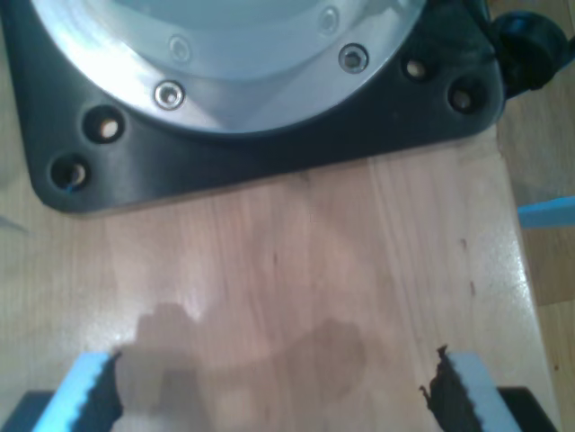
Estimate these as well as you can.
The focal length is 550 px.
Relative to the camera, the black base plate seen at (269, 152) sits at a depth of 15.5 cm.
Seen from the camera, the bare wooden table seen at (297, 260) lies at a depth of 17.1 cm.
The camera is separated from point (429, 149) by 17.2 cm.
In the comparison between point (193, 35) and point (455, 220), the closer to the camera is point (193, 35).
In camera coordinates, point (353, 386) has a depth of 17.1 cm.
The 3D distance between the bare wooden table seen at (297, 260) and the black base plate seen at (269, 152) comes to 3.7 cm.
